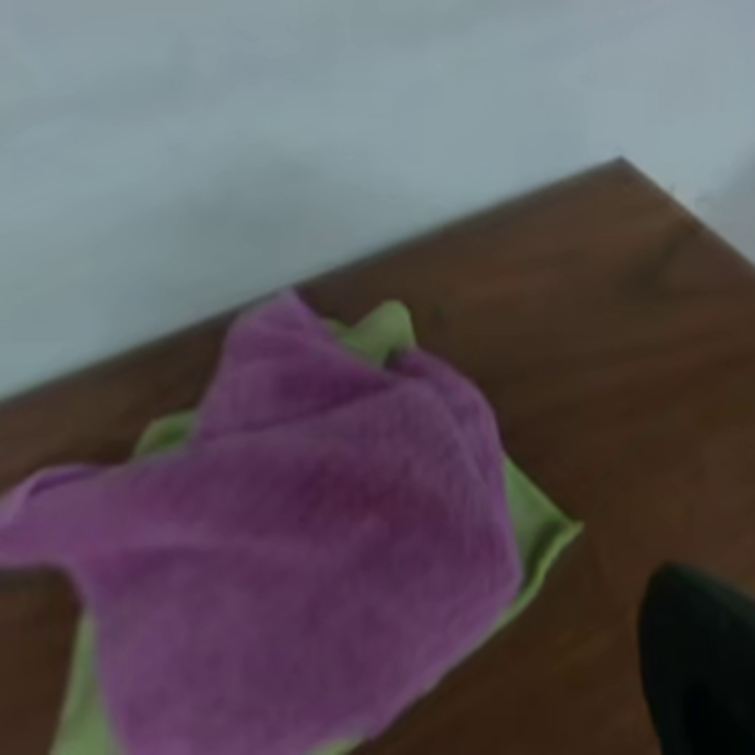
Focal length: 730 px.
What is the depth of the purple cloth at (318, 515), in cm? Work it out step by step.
True size ≈ 19.9 cm
Endpoints: (100, 684), (477, 393)
Apparent size = √((477 - 100)² + (684 - 393)²) = 476 px
Distance = focal length · true size / apparent size = 730 · 19.9 / 476 = 30.5 cm
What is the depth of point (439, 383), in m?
0.344
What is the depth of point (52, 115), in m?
0.312
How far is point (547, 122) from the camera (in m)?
0.442
